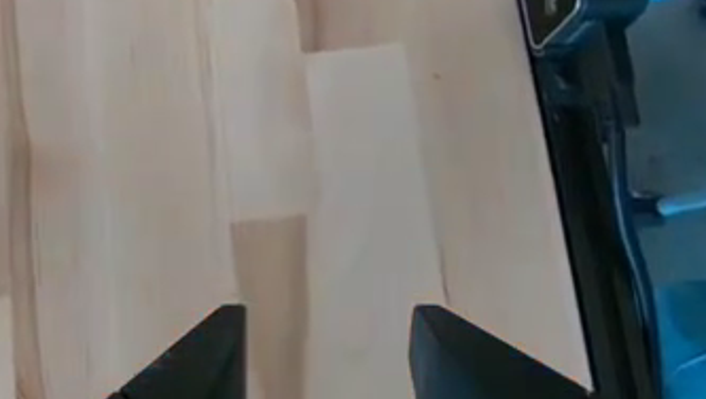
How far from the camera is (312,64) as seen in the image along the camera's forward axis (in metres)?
0.295

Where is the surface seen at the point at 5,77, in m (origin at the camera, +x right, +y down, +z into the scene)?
(-0.152, -0.054, 0.287)

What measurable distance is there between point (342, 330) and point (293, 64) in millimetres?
113

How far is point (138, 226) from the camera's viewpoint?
0.904ft

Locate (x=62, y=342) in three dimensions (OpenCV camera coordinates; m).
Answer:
(-0.117, 0.058, 0.264)

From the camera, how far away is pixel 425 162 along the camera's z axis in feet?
0.944

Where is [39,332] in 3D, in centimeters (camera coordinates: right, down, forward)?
(-12.7, 5.4, 26.4)

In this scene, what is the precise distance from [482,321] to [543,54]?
109mm

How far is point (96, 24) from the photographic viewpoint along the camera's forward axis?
0.294 meters

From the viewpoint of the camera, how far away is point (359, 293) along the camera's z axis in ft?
0.901

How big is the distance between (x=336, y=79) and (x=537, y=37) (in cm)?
8.2

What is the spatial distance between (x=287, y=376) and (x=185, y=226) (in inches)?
2.89

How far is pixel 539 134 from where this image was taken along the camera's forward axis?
293 millimetres

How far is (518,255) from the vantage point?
0.923ft

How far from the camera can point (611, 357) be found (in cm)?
27.4

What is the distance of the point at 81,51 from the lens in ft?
0.954

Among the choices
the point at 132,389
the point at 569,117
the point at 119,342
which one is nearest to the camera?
the point at 132,389

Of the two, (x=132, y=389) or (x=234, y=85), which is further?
(x=234, y=85)

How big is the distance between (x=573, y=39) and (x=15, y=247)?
0.235 metres

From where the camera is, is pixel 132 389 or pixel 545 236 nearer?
pixel 132 389

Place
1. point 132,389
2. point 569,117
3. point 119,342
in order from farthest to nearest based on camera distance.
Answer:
1. point 569,117
2. point 119,342
3. point 132,389

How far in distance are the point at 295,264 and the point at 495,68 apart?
0.117 meters
